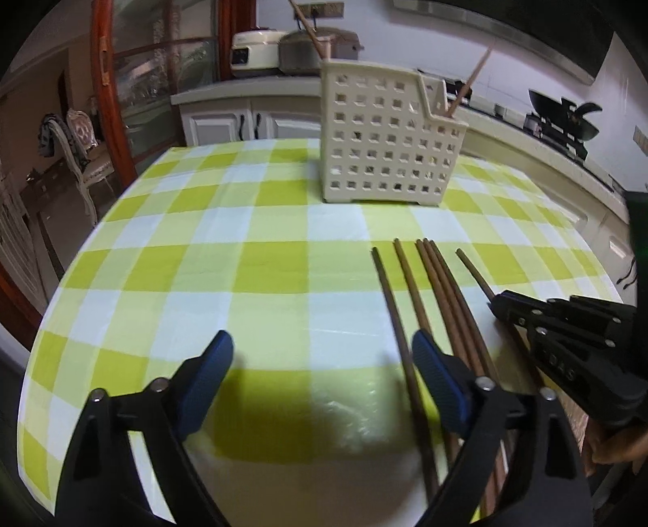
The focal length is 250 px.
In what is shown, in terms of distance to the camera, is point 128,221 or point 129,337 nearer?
point 129,337

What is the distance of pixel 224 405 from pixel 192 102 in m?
0.984

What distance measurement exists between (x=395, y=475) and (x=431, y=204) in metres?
0.266

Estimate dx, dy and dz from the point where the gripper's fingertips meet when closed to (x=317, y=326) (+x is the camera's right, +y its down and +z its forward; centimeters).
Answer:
(-0.4, 0.4, 3.0)

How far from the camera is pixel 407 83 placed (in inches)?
6.43

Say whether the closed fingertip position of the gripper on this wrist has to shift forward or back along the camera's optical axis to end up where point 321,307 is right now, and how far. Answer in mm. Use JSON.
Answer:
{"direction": "forward", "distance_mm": 41}

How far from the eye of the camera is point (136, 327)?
0.148m

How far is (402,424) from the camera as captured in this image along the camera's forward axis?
0.117m

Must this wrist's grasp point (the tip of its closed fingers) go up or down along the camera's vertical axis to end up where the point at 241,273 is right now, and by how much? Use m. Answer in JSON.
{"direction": "up", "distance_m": 0.030}

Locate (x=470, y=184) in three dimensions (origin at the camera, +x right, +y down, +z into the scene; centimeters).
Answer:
(23.1, -13.0, 32.9)

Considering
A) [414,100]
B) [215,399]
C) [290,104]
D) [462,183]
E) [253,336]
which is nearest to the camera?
[215,399]

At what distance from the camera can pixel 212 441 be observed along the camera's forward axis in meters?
0.105

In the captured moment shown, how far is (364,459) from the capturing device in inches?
4.08

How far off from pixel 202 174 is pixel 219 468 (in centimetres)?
34.9

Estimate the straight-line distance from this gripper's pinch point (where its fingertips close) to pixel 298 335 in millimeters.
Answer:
32

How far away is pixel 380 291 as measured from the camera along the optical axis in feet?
0.599

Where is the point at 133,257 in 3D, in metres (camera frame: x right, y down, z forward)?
(-0.191, -0.009, 0.198)

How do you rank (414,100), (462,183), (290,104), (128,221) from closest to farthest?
(414,100)
(128,221)
(462,183)
(290,104)

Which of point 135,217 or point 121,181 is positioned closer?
point 135,217

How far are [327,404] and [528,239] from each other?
313mm

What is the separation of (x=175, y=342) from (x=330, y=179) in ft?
0.651

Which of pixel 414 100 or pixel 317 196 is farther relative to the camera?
pixel 317 196

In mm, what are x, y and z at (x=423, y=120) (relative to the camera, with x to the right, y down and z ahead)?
(93, -136, 190)

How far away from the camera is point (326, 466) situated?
0.331 feet

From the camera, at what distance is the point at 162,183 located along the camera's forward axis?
301mm

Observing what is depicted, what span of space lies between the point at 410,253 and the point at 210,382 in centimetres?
18.6

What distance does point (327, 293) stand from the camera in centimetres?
18.0
